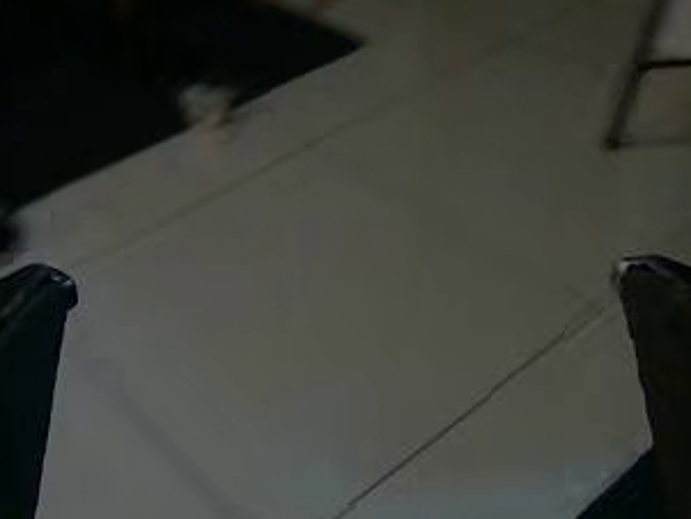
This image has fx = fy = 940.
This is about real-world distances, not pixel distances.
Quick check: how far is the spot at pixel (400, 444) from the spot at pixel (478, 396)? ~12.0 cm
In the actual world, the spot at pixel (386, 494) is how far from the spot at pixel (14, 283)? ~99.0 cm
The spot at pixel (412, 442) to the spot at pixel (662, 370), how far? ~103.2 cm
From where this photo was taken, how far away is the spot at pixel (400, 444)? ~111.2 cm
depth of the spot at pixel (662, 370) ~10.3 cm
Estimate the distance between the camera and the spot at pixel (412, 442). ~111.5 cm
